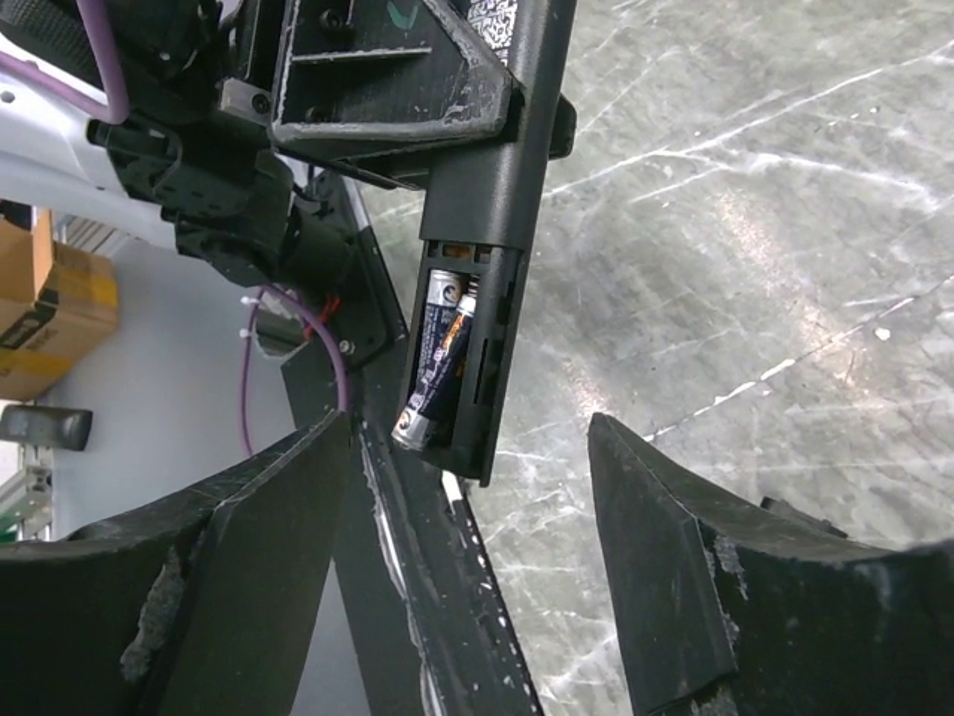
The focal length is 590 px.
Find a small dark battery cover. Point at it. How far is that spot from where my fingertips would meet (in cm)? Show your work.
Where the fingertips would meet: at (466, 427), depth ≈ 14.9 cm
Small dark battery cover: at (40, 425), depth ≈ 67.5 cm
Ahead = object depth − fingertip depth = 67.5 − 14.9 = 52.6 cm
Right of the fingertips ≈ -51.4 cm
Down from the fingertips ≈ 6.4 cm
Straight-line distance = √(ahead² + right² + down²) = √(52.6² + (-51.4)² + 6.4²) = 73.8 cm
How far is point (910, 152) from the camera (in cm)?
30.6
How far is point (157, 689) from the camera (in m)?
0.069
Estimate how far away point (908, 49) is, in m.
0.319
